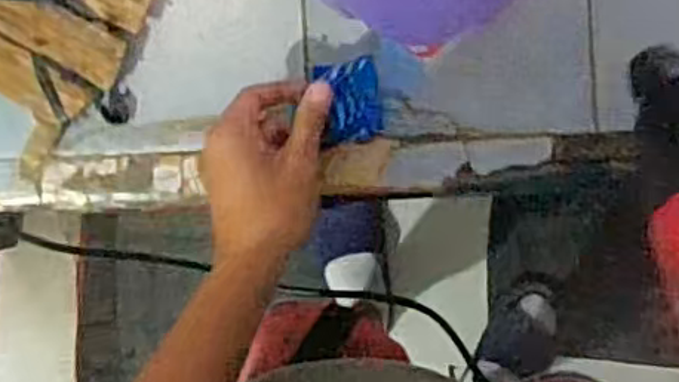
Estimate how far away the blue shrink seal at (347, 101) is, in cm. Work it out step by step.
Edges: (344, 61), (356, 143)
Actual size ≈ 5.5 cm
Size in the image = √((356 - 344)² + (143 - 61)²) = 83 px
Focal length ≈ 860 px
Depth = focal length · actual size / size in the image = 860 · 5.5 / 83 = 57.0 cm
